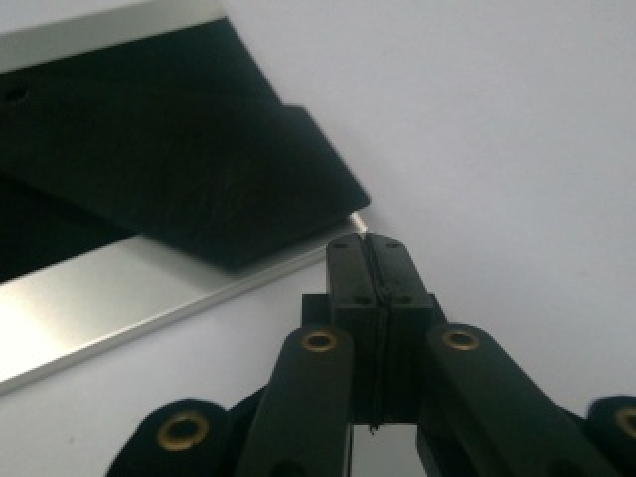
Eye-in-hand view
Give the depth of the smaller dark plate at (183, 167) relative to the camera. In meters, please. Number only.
0.121
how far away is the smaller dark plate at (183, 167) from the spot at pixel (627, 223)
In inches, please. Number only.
5.7
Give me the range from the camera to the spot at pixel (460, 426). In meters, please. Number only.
0.055
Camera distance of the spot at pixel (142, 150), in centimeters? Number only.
12.8
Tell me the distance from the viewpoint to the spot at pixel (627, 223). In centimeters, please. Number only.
14.5
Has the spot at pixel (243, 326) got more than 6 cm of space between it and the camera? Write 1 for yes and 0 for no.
1
